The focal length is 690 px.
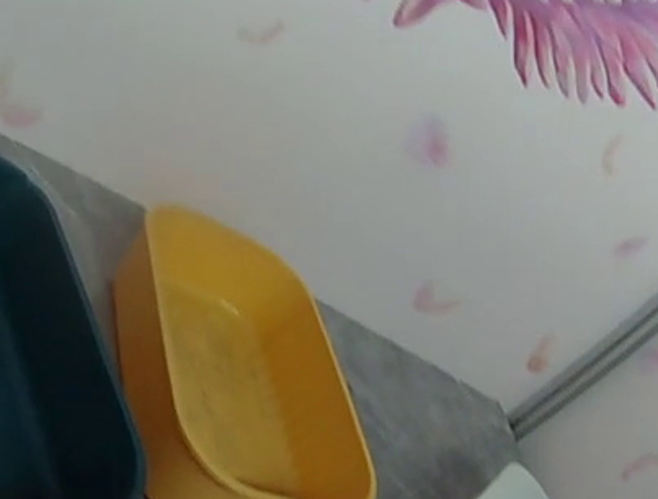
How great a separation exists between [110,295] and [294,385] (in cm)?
15.5

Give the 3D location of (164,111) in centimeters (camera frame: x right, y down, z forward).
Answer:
(-13.3, -11.6, 55.0)

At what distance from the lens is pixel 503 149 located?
66.3 cm

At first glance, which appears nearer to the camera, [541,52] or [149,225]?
[149,225]

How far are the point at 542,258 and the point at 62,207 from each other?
1.733ft

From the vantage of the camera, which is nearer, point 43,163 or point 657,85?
point 43,163

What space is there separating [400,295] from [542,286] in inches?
7.40

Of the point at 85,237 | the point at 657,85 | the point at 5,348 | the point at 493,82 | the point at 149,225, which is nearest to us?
the point at 5,348

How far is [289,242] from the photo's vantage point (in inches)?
26.36

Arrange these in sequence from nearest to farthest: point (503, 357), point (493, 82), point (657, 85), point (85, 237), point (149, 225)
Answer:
point (149, 225) < point (85, 237) < point (493, 82) < point (657, 85) < point (503, 357)

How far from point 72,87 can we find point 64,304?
237 millimetres

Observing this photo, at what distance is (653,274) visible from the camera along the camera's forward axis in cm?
84.6

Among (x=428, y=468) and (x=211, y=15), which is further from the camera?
(x=428, y=468)

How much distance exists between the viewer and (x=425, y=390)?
0.770 m

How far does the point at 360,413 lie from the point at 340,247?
0.167 meters

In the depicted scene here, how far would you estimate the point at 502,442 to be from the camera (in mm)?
846

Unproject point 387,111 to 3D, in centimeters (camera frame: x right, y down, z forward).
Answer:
(5.4, -12.3, 60.5)

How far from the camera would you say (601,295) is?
84.4 cm

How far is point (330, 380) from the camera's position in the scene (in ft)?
1.638

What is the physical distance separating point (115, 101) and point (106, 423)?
30.6 cm

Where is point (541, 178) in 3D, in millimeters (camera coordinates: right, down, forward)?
(225, -79, 697)

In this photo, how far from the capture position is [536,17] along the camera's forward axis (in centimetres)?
57.8

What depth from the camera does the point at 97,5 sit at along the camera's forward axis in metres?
0.478
